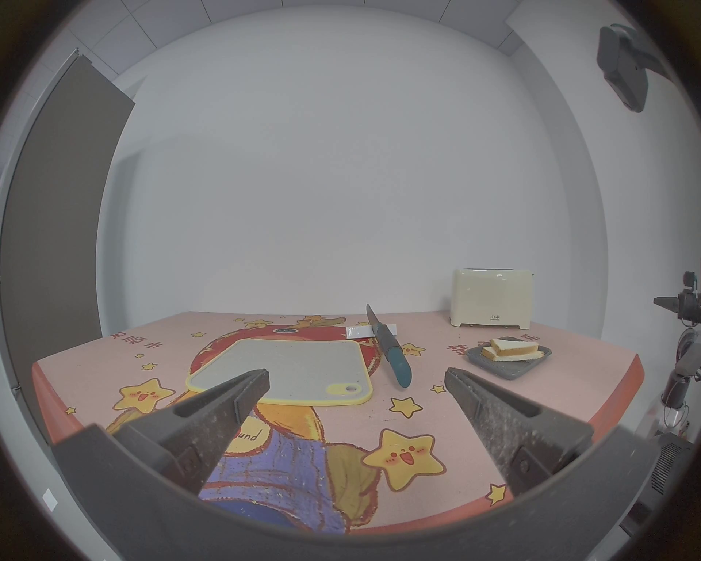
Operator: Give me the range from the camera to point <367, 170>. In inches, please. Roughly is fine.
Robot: about 25 inches
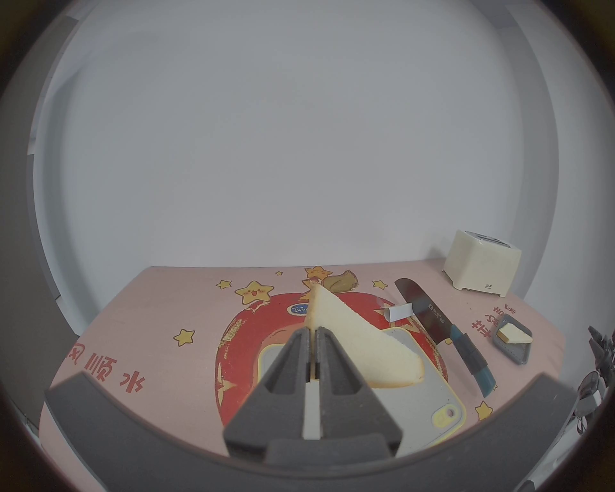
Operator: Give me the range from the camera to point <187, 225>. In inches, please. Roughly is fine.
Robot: about 15 inches
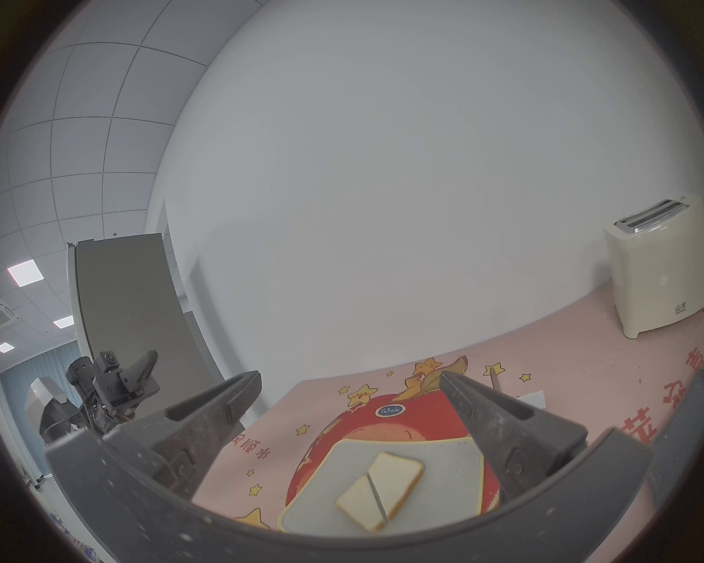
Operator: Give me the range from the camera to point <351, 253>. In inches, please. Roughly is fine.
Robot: about 20 inches
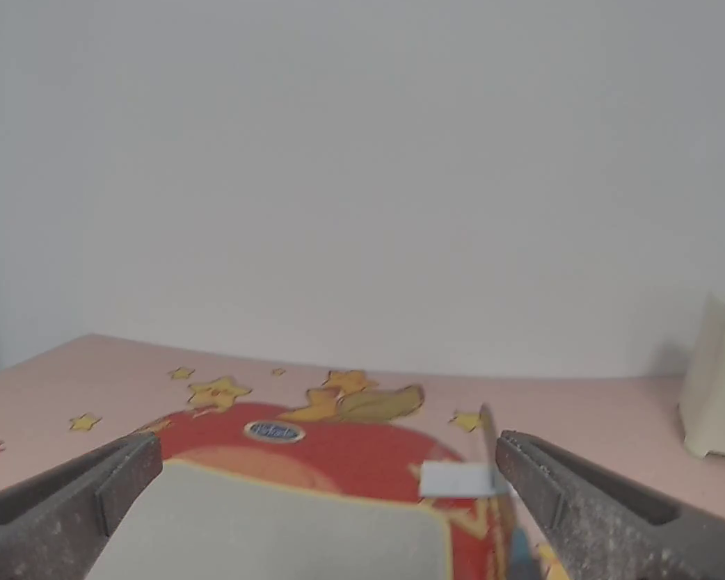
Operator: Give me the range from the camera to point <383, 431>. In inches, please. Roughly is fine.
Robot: about 15 inches
